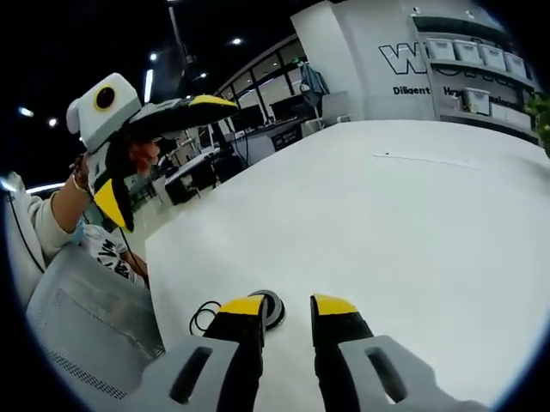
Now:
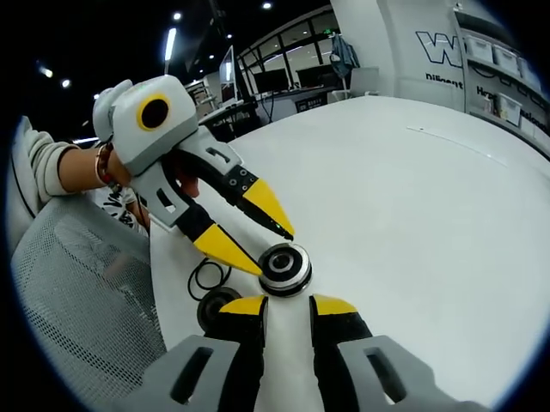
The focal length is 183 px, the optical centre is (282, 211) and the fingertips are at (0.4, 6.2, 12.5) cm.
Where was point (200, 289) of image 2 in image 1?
[200, 331]
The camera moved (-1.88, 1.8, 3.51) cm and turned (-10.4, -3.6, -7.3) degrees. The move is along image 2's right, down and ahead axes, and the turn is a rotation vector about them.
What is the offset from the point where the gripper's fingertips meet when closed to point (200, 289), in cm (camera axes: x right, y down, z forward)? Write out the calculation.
In image 1: (200, 331)
Lens distortion: too large to triangulate
Depth by eye ≈ 15.1 cm
Right of the camera ≈ -7.9 cm
Down from the camera ≈ 7.5 cm
From the fingertips = (right, down, depth) - fingertips = (-7.9, 7.5, 15.1) - (0.4, 6.2, 12.5) = (-8.3, 1.3, 2.6) cm
Would the fingertips close on that exact spot? no
